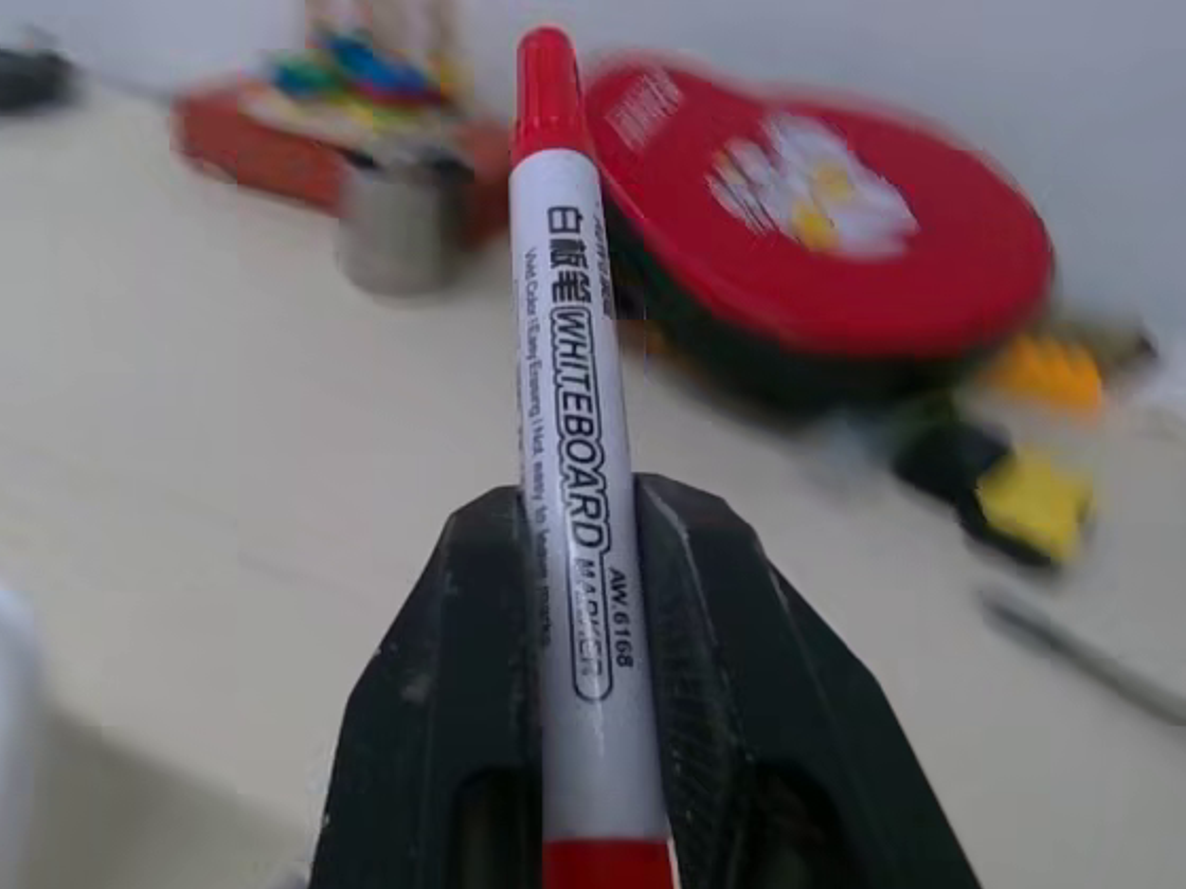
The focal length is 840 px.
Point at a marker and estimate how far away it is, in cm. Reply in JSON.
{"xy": [604, 822], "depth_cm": 7.5}
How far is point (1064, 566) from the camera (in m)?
0.37
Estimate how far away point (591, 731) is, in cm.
7.8
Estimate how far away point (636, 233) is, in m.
0.40
